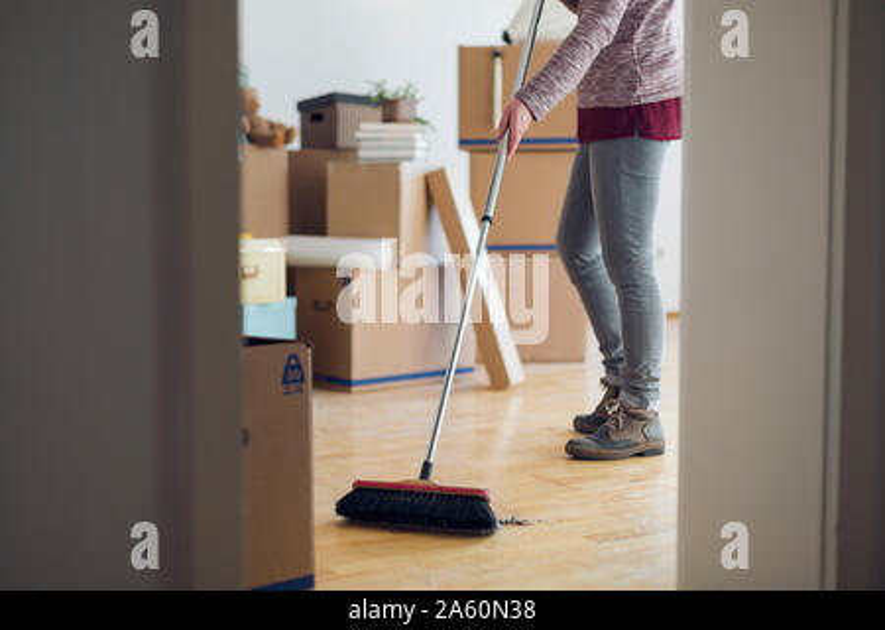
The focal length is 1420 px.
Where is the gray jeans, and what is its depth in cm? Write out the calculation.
Location: (618, 258)
Edges: (606, 140), (634, 406)
Span in pixels = sqrt((634 - 606)^2 + (406 - 140)^2) = 267 px
Real span ≈ 76.1 cm
Depth = focal length * real span / span in pixels = 1420 * 76.1 / 267 = 404.7 cm
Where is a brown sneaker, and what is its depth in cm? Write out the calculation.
Location: (622, 436)
Edges: (567, 449), (659, 426)
Span in pixels = sqrt((659 - 567)^2 + (449 - 426)^2) = 95 px
Real span ≈ 27.5 cm
Depth = focal length * real span / span in pixels = 1420 * 27.5 / 95 = 411.1 cm
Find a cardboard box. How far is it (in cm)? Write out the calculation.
Location: (278, 465)
Edges: (276, 343), (280, 587)
Span in pixels = sqrt((280 - 276)^2 + (587 - 343)^2) = 244 px
Real span ≈ 51.5 cm
Depth = focal length * real span / span in pixels = 1420 * 51.5 / 244 = 299.7 cm
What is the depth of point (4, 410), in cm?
262.4
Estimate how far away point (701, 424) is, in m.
2.838
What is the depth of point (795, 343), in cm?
278.3
